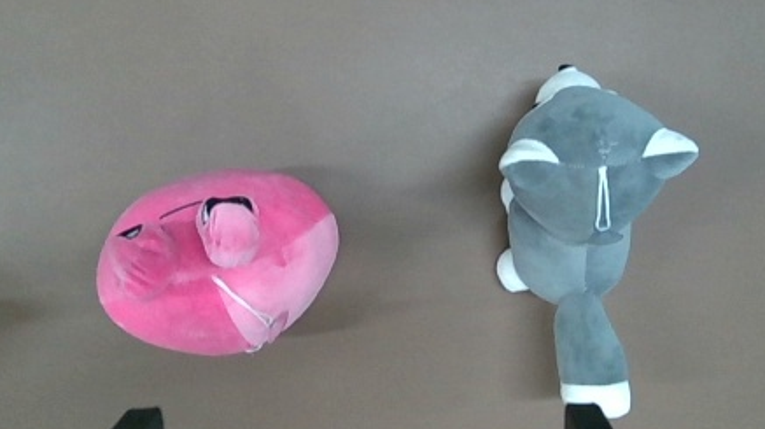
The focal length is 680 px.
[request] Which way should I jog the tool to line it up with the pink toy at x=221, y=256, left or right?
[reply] Should be left.
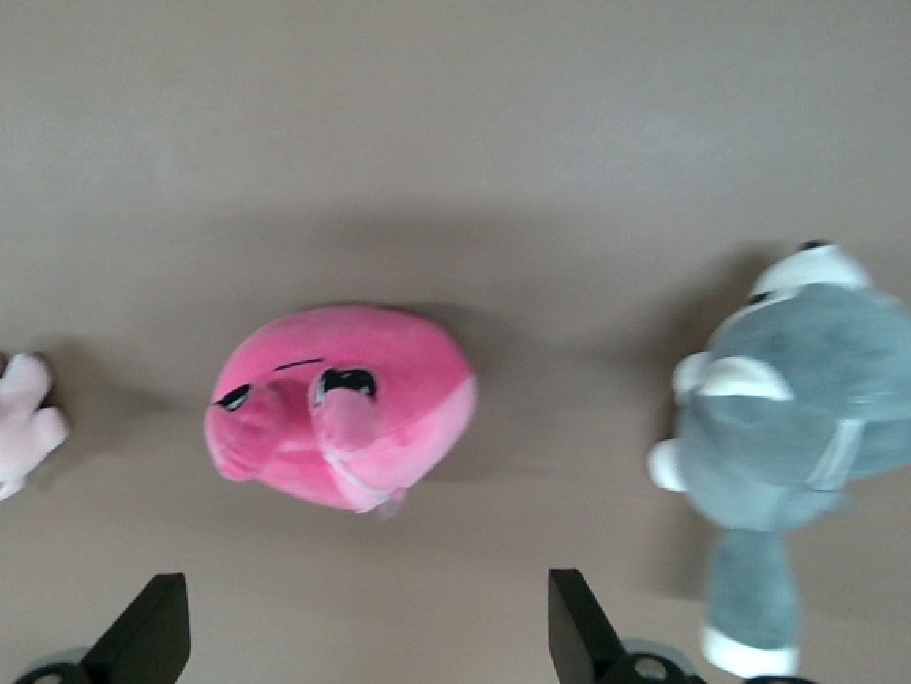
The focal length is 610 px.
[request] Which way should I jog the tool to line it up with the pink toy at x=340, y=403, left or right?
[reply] Should be left.
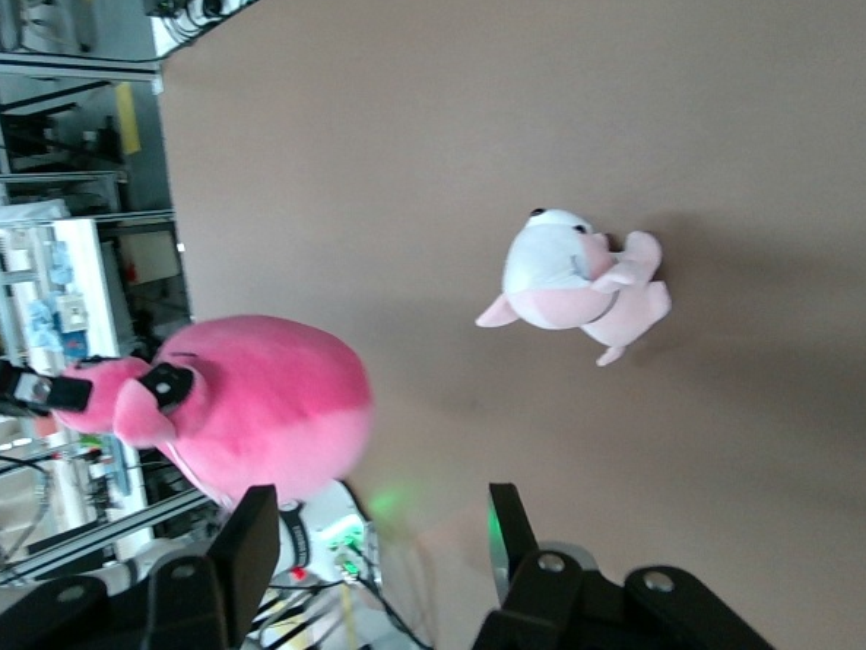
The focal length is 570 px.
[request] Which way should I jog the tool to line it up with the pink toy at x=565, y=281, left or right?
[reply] Should be right.
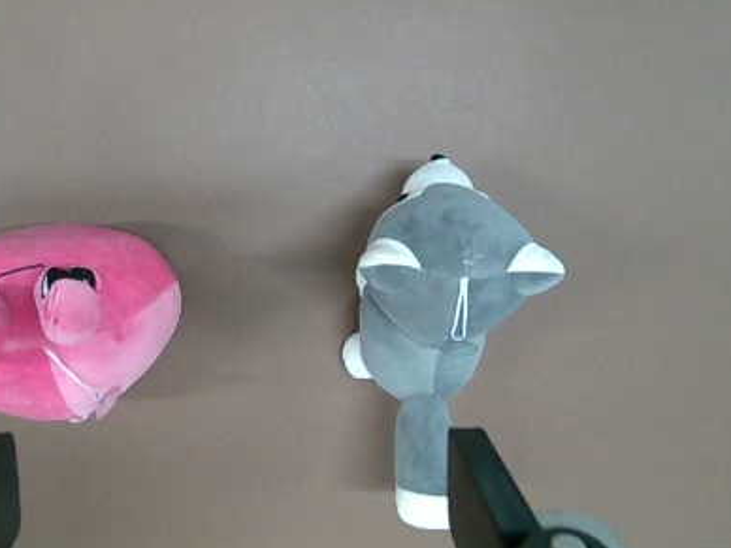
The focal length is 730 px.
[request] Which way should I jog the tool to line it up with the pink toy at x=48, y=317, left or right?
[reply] Should be left.
